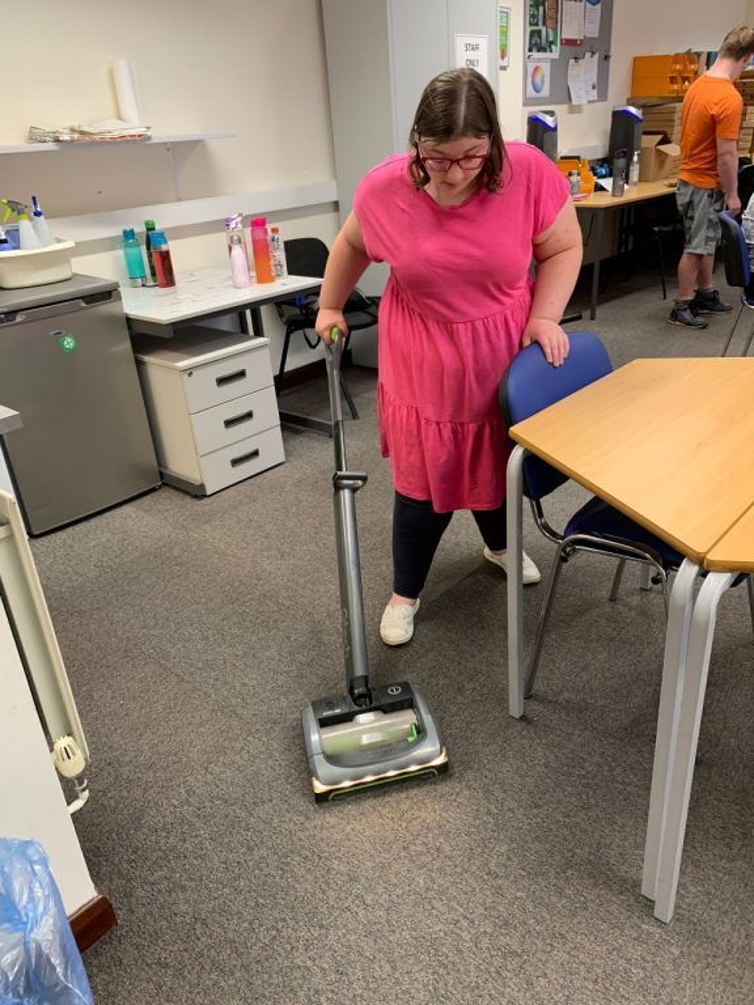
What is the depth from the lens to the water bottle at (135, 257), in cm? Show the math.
Opposite edges: (128, 228), (138, 286)
True span parallel to the image plane ≈ 24.4 cm
Span in pixels = √((138 - 128)² + (286 - 228)²) = 59 px
Focal length ≈ 770 px
Depth = focal length · true span / span in pixels = 770 · 24.4 / 59 = 318.4 cm
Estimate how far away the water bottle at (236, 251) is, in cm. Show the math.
Opposite edges: (232, 215), (243, 288)
True span parallel to the image plane ≈ 30.1 cm
Span in pixels = √((243 - 232)² + (288 - 215)²) = 74 px
Depth = focal length · true span / span in pixels = 770 · 30.1 / 74 = 313.2 cm
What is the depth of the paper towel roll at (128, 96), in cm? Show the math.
Opposite edges: (118, 59), (131, 125)
True span parallel to the image plane ≈ 26.3 cm
Span in pixels = √((131 - 118)² + (125 - 59)²) = 67 px
Depth = focal length · true span / span in pixels = 770 · 26.3 / 67 = 302.3 cm
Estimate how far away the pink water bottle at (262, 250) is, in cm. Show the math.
Opposite edges: (257, 216), (265, 284)
True span parallel to the image plane ≈ 28.5 cm
Span in pixels = √((265 - 257)² + (284 - 216)²) = 68 px
Depth = focal length · true span / span in pixels = 770 · 28.5 / 68 = 322.7 cm
